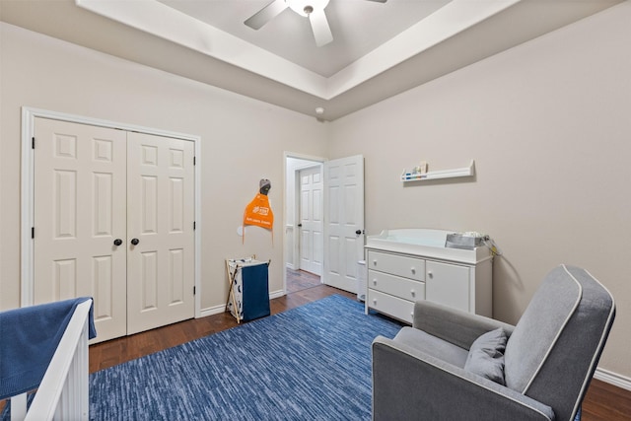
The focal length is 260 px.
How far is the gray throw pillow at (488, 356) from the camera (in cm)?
124.9
